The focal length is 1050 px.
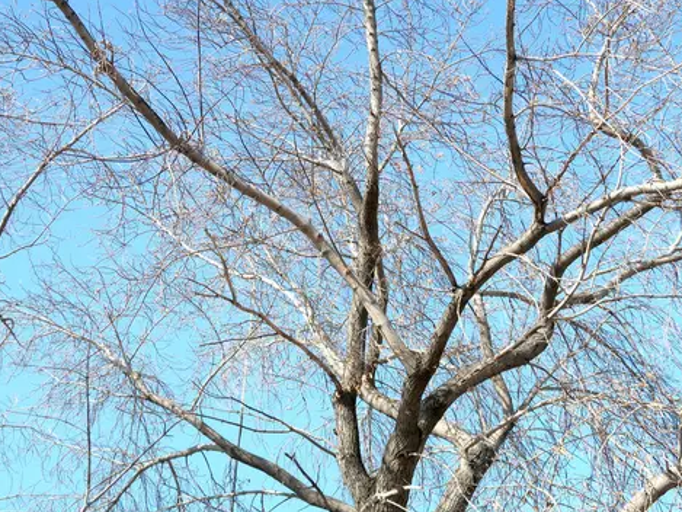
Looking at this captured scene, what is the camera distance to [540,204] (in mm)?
5188

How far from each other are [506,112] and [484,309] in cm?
226

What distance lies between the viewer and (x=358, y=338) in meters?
6.26

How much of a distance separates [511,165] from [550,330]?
874 millimetres

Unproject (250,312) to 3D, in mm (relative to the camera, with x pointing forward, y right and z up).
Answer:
(5278, -454, -282)

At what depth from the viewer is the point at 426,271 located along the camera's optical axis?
624 cm

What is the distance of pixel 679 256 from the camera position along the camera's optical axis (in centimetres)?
566

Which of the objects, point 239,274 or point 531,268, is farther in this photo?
point 239,274

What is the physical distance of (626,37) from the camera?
5.23 metres

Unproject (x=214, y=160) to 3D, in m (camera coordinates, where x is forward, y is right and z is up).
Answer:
(5.47, -0.66, 0.50)

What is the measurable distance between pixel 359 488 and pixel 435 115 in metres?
2.07

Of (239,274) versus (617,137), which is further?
(239,274)

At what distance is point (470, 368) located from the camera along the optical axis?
553 centimetres

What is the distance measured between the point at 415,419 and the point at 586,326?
3.73 feet

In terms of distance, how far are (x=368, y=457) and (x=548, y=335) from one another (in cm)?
147

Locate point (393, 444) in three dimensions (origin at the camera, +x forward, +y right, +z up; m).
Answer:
(5.51, 0.27, -0.99)

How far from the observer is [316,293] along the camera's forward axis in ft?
21.6

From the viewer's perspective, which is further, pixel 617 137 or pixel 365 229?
pixel 365 229

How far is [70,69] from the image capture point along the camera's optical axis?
5.07m

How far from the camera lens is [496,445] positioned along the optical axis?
19.6ft

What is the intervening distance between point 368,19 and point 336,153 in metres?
0.81
